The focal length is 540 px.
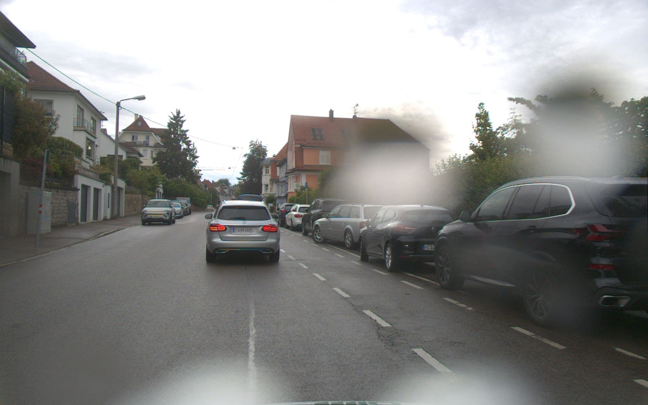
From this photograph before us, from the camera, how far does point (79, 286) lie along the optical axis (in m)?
9.41

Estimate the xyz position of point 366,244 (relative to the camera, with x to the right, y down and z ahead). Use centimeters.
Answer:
(98, 114, 1429)

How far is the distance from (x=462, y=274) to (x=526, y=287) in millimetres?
2128

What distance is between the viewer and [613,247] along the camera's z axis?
586cm

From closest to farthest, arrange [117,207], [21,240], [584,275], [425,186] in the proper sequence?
[584,275]
[21,240]
[425,186]
[117,207]

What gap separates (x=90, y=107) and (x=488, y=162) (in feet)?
171

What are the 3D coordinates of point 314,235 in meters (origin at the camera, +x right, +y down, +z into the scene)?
(-0.63, 1.42, 22.46)

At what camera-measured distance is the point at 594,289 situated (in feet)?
19.5

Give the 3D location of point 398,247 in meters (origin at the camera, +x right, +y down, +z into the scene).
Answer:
(1.48, 0.99, 11.72)

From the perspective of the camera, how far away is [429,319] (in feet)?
21.7

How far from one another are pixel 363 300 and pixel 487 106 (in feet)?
42.7

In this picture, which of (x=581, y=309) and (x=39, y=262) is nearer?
(x=581, y=309)

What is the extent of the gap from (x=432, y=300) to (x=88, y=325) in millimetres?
4516

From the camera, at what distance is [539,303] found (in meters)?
6.80

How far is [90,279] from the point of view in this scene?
33.3 ft

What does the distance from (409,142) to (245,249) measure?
6321 centimetres

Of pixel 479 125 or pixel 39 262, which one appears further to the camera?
pixel 479 125

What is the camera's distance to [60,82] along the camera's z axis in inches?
2074

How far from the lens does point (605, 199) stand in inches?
238

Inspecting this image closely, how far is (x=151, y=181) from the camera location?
6471 centimetres

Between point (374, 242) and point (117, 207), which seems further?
point (117, 207)

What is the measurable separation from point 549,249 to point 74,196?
2729 cm

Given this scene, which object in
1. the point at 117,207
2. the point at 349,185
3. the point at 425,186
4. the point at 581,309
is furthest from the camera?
the point at 117,207
